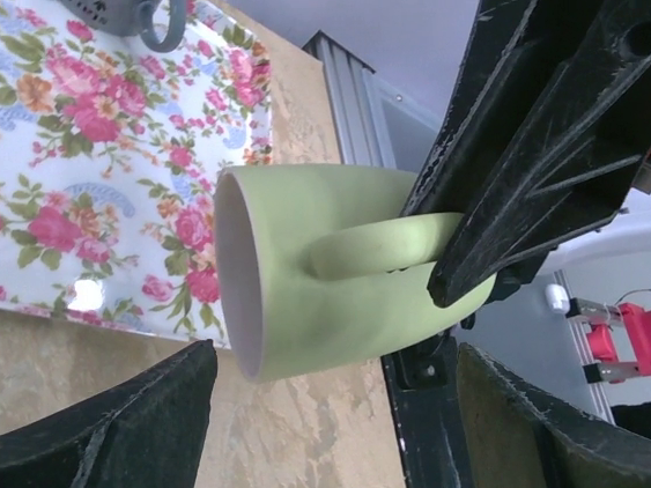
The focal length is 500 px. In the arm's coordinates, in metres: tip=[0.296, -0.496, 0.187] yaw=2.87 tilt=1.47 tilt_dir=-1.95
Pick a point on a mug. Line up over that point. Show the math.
Mug: at (325, 260)
Spot straight below the gripper: (289, 373)
Offset right in the picture ≈ -0.019 m (measured in the arm's xy plane; from this camera angle, the point appears right of the landing spot)
Offset up in the picture ≈ 0.016 m
Picture right, in the arm's axes = (cos(yaw), sin(yaw)) = (cos(2.87), sin(2.87)) = (-0.963, 0.268)
Picture up, in the arm's axes = (-sin(yaw), cos(yaw)) = (-0.268, -0.963)
Move = offset right · picture right + offset up · picture up = -0.019 · (-0.963, 0.268) + 0.016 · (-0.268, -0.963) = (0.014, -0.021) m
New position = tip + move = (0.296, -0.496) + (0.014, -0.021) = (0.310, -0.517) m
Length of the move = √(0.014² + (-0.021)²) = 0.025 m
Lined up already (within 0.02 m)? 0.025 ≥ 0.02, so no
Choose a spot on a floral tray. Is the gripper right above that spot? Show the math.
Floral tray: at (67, 134)
Spot straight below the gripper: (289, 373)
Offset right in the picture ≈ -0.074 m
Offset up in the picture ≈ 0.165 m
Picture right, in the arm's axes = (cos(yaw), sin(yaw)) = (cos(2.87), sin(2.87)) = (-0.963, 0.268)
Picture up, in the arm's axes = (-sin(yaw), cos(yaw)) = (-0.268, -0.963)
Move = offset right · picture right + offset up · picture up = -0.074 · (-0.963, 0.268) + 0.165 · (-0.268, -0.963) = (0.027, -0.179) m
New position = tip + move = (0.296, -0.496) + (0.027, -0.179) = (0.323, -0.675) m
Length of the move = √(0.027² + (-0.179)²) = 0.181 m
Lined up (within 0.02 m)? 0.181 ≥ 0.02, so no
